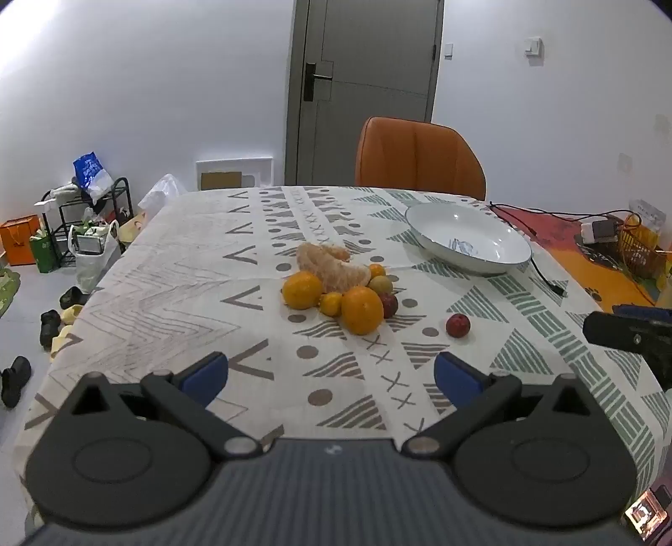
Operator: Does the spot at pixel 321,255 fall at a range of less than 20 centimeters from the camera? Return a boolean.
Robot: false
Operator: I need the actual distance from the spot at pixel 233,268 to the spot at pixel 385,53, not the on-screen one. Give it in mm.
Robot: Taking depth into account, the spot at pixel 233,268 and the spot at pixel 385,53 are 1775 millimeters apart.
